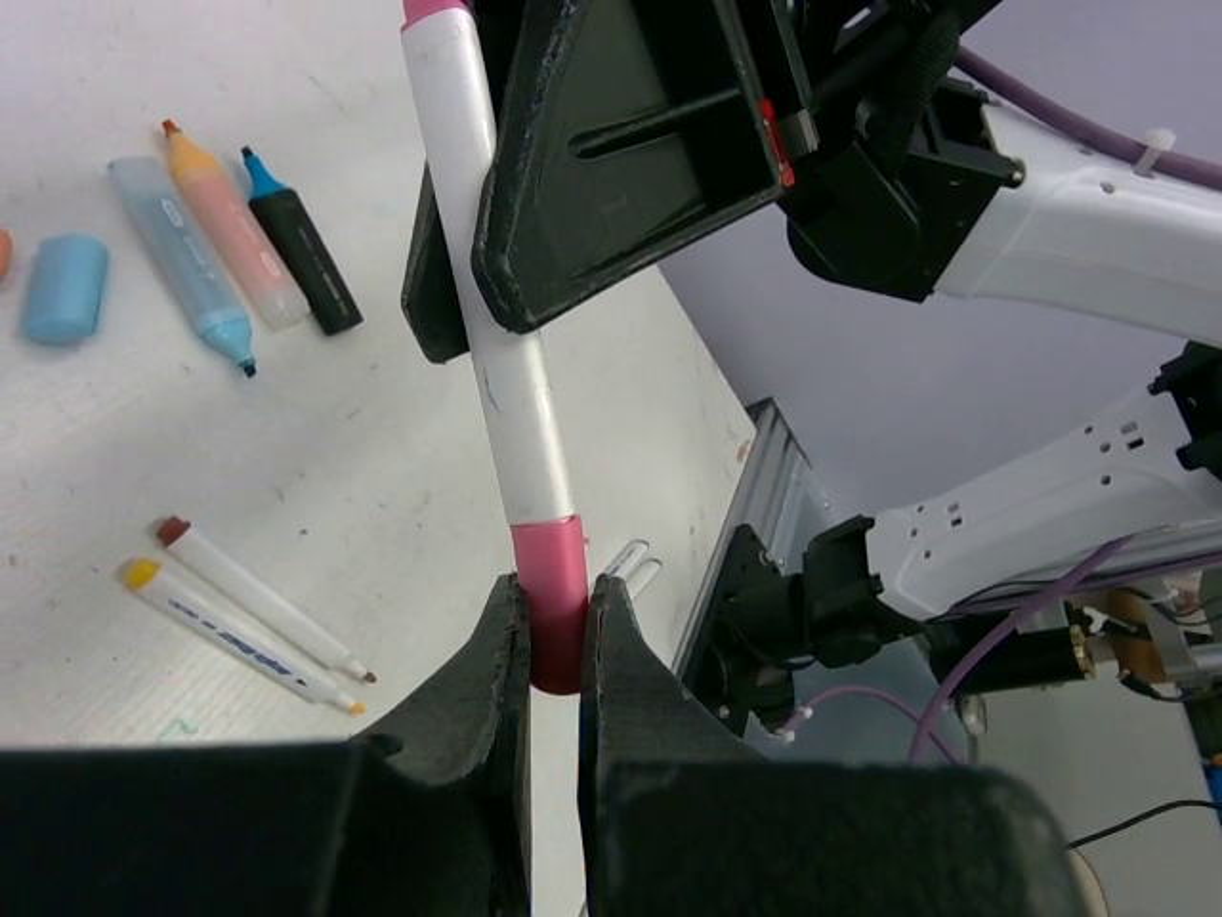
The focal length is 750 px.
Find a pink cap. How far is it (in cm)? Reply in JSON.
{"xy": [548, 549], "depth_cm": 12.4}
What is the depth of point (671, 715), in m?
0.083
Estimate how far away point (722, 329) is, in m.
0.780
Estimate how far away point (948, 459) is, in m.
0.780
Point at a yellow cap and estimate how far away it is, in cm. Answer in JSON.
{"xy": [142, 572], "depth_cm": 27.3}
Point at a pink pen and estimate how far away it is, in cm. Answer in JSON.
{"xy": [443, 56], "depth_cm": 11.2}
